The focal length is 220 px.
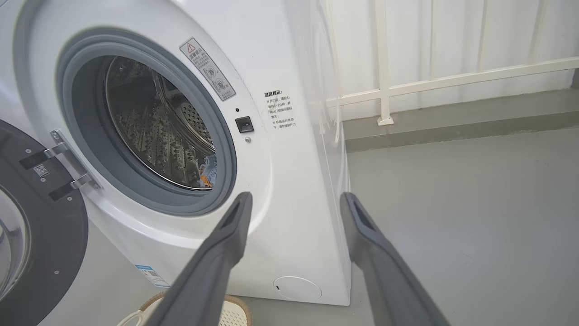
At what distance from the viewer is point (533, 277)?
0.424 m

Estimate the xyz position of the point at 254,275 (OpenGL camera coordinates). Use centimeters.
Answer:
(-7.4, -23.8, -46.5)

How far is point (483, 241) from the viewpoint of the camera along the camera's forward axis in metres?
0.521

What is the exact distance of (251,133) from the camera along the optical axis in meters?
0.306

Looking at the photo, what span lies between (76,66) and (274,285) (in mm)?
520

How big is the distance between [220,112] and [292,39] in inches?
5.45

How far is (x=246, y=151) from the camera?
0.324m

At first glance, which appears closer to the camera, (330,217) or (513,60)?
(330,217)

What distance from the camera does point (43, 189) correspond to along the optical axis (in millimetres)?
380

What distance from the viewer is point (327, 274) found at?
40.7 centimetres

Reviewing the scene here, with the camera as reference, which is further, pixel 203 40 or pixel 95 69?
pixel 95 69

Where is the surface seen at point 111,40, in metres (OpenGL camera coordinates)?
(-0.232, 0.160, -0.276)

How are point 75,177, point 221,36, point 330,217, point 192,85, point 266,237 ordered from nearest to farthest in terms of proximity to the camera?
point 221,36 → point 192,85 → point 330,217 → point 266,237 → point 75,177

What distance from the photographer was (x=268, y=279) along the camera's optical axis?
463 mm

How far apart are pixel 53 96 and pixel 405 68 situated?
105.8 centimetres

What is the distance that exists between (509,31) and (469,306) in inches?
36.84

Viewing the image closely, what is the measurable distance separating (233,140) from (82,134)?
30.7cm

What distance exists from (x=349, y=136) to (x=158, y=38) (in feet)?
2.776

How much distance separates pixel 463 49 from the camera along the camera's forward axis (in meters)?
0.815

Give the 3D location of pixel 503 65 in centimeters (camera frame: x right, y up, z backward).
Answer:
(82.5, 37.7, -81.8)

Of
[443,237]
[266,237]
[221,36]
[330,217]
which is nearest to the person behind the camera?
[221,36]

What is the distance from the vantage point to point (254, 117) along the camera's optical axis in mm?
291

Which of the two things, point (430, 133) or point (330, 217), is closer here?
point (330, 217)
